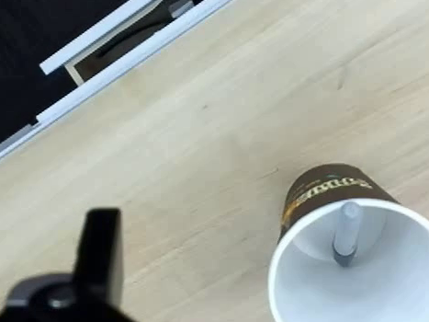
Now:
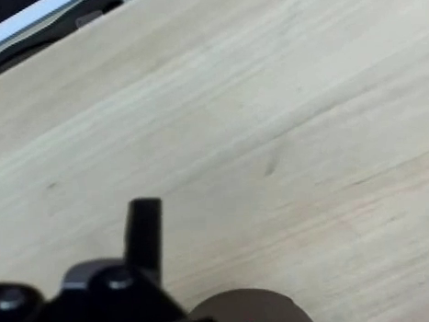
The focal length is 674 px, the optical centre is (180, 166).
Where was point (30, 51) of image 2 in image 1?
[133, 36]
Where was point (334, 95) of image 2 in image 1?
[377, 36]
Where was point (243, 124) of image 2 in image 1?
[321, 59]
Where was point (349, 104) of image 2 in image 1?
[387, 41]
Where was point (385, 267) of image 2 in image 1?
[418, 143]
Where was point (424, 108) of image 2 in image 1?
out of view
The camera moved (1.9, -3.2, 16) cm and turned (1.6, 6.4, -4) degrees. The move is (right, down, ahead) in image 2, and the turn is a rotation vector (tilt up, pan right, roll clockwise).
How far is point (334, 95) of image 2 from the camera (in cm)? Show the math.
Match in image 1: (377, 36)
Lens distortion: small
With the camera's turn undone = (377, 36) rotated by (-1.6, -6.4, 4) degrees = (304, 70)
Shift in x = 304 - 334 = -30 px
Pixels from centre = 304 - 180 = 124 px
Depth = (focal length · move right - pixels from centre · move ahead) / shift = (674 · 1.9 - 124 · 16) / (-30) = (1280.6 - 1984) / (-30) = -703.4 / (-30) = 23.4 cm
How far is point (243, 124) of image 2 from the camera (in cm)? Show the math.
Match in image 1: (321, 59)
Lens distortion: small
With the camera's turn undone = (321, 59) rotated by (-1.6, -6.4, 4) degrees = (250, 87)
Shift in y = 87 - 124 = -37 px
Pixels from centre = 87 - 166 = -79 px
Depth = (focal length · move down - pixels from centre · move ahead) / shift = (674 · (-3.2) - (-79) · 16) / (-37) = (-2156.8 - (-1264)) / (-37) = -892.8 / (-37) = 24.1 cm
